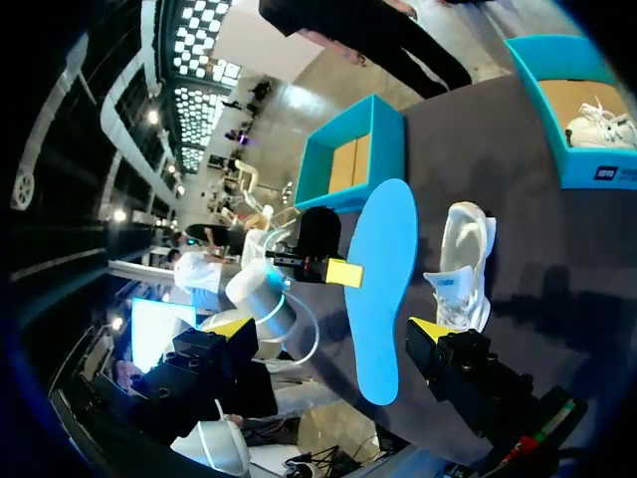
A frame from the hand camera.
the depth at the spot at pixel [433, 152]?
~46.2 centimeters

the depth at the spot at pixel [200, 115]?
~515.2 centimeters

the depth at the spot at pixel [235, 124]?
~583.5 centimeters

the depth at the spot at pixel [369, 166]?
~44.7 centimeters

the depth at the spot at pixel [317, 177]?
~78.9 centimeters

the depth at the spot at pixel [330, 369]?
~65.2 centimeters

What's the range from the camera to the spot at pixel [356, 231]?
~23.6 centimeters

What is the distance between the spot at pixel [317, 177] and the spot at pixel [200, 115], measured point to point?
~757.3 centimeters

